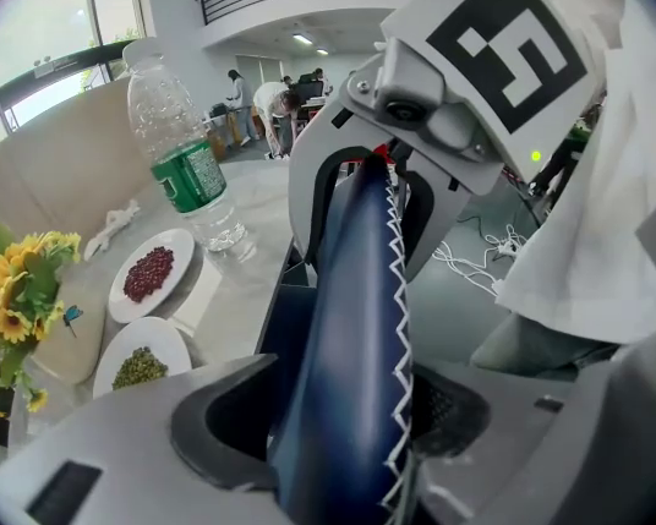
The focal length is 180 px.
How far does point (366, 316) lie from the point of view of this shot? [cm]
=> From where the picture was taken, point (366, 316) is about 6.3cm away.
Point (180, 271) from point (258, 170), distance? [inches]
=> The distance separating point (180, 271) and point (258, 170) is roughly 11.2in.
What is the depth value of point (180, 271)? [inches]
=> The distance from the camera to point (180, 271) is 7.4in.
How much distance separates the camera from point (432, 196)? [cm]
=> In this image, the depth of point (432, 196) is roughly 11.6cm.
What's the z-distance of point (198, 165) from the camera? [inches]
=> Point (198, 165) is at a depth of 5.5in.
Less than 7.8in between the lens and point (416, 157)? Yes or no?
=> Yes.
